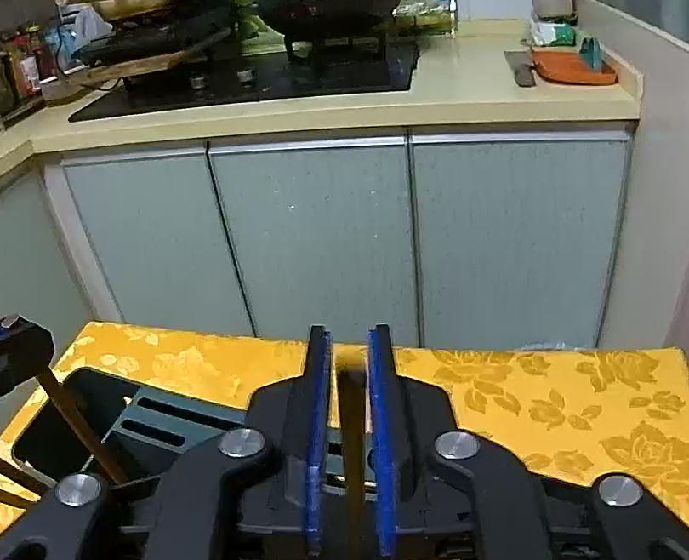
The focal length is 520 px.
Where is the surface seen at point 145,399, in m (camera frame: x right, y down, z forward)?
(-0.107, 0.067, 0.266)

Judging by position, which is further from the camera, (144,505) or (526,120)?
(526,120)

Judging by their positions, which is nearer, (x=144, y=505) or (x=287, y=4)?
(x=144, y=505)

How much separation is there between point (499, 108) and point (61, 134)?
0.849 metres

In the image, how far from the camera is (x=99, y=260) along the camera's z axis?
1.129 m

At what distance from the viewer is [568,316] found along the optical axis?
0.997 meters

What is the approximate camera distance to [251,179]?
3.045 feet

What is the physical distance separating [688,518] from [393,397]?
36.0 centimetres

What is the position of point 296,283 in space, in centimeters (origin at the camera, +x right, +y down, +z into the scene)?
(-9.7, 0.8, 105.6)

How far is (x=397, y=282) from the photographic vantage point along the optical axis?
1013 millimetres

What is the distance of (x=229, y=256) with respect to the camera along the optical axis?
104.5 cm

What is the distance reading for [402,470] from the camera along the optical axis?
3.13 inches

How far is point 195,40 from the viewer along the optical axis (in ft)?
3.312

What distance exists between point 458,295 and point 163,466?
0.823m

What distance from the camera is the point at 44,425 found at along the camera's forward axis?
26.1 centimetres

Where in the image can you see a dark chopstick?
[352,425]

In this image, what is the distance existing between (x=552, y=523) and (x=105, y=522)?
2.61 inches

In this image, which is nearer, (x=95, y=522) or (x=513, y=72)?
(x=95, y=522)
